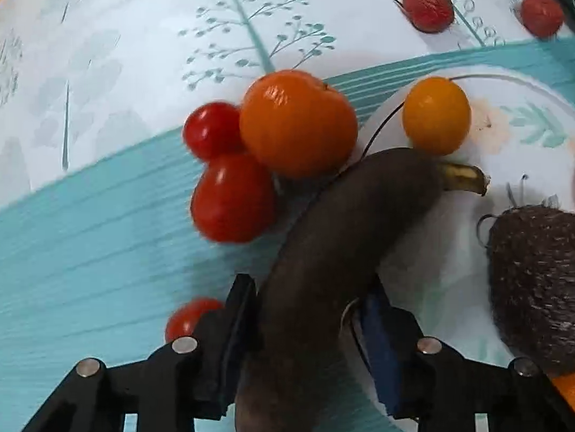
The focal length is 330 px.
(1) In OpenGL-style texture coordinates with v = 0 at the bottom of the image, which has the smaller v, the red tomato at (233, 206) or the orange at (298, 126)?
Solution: The red tomato
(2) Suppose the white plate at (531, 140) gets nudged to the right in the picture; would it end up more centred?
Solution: No
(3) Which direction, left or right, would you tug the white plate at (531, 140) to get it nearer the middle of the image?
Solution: Left
